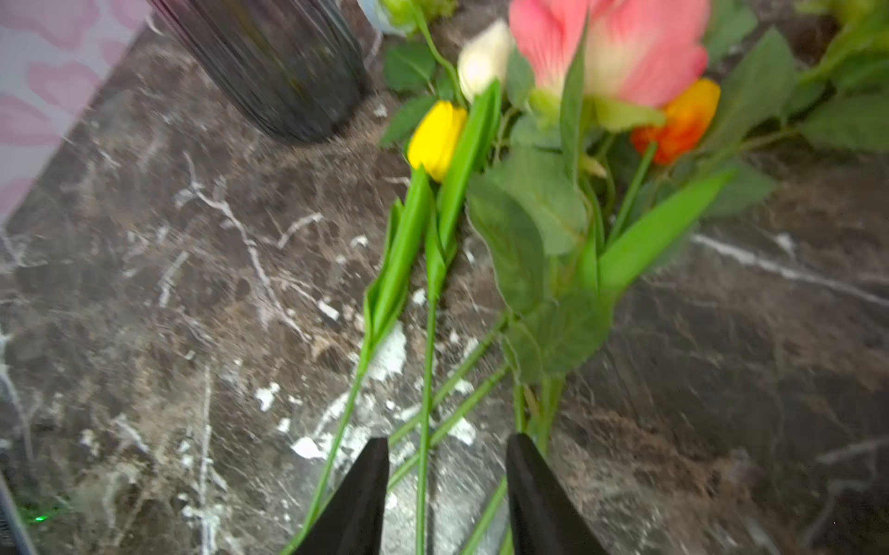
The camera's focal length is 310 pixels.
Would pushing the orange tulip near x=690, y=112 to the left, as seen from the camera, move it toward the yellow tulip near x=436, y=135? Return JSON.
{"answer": "yes"}

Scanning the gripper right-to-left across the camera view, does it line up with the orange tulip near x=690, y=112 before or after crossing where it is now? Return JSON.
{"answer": "before"}

